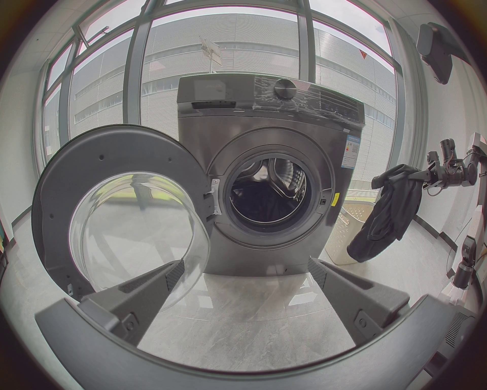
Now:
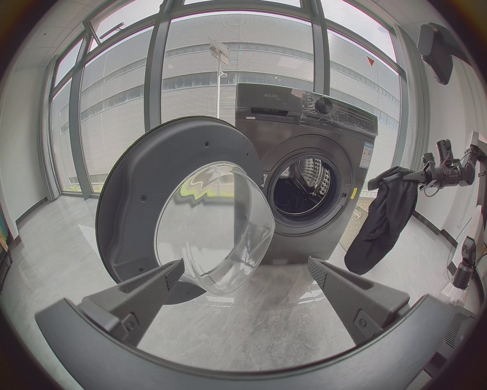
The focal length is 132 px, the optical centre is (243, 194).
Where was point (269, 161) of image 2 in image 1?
[220, 163]
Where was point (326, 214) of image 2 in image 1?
[301, 225]
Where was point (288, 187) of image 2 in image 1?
[260, 192]
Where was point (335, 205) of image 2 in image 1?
[312, 214]
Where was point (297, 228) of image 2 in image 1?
[266, 240]
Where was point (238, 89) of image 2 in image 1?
[180, 84]
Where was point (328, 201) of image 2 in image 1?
[304, 209]
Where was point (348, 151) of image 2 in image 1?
[324, 148]
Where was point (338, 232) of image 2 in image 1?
[318, 243]
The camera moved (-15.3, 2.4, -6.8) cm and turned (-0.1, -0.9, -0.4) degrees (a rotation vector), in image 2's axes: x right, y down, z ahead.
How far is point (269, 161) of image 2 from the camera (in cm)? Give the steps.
Same point in image 1: (220, 163)
Lens distortion: small
Without the rotation = (220, 163) rotated by (0.1, 0.9, 0.4) degrees = (222, 163)
Parallax in x = 222 - 269 = -47 px
Pixels from centre = 222 - 243 = -21 px
Depth = (focal length · move right - pixels from centre · move ahead) / parallax = (132 · (-15.3) - (-21) · (-6.8)) / (-47) = (-2019.6 - 142.8) / (-47) = -2162.4 / (-47) = 46.0 cm
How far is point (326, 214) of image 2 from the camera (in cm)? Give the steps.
Same point in image 1: (301, 225)
Lens distortion: too large to triangulate
Estimated depth ≈ 54.3 cm
